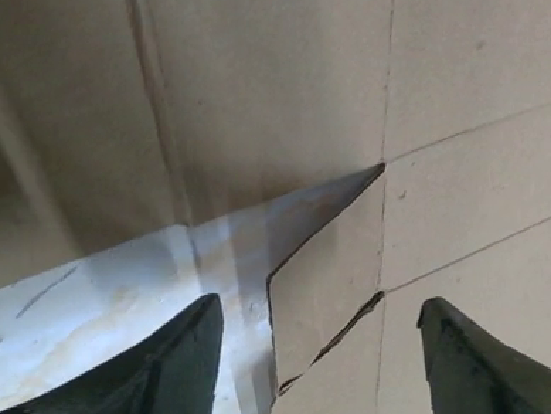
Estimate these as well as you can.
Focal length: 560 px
how far away is the spot at pixel (388, 367) from the camera in this shot
(A) 0.242 m
(B) 0.342 m
(C) 0.483 m
Answer: A
Please give distance of the spot at pixel (33, 403) from the spot at pixel (388, 367).
(A) 0.186 m
(B) 0.339 m
Answer: A
How far does the spot at pixel (33, 403) lie from the point of view of this shot?
(A) 0.144 m
(B) 0.083 m
Answer: B
Tell me how far into the scene the spot at pixel (537, 152) sits, measured from the camera.
(A) 0.302 m
(B) 0.204 m
Answer: B
Depth to the spot at pixel (235, 230), please.
(A) 0.159 m
(B) 0.335 m
Answer: A
In this picture, how far from the camera is the spot at pixel (540, 407)?
(A) 0.102 m
(B) 0.073 m
Answer: B
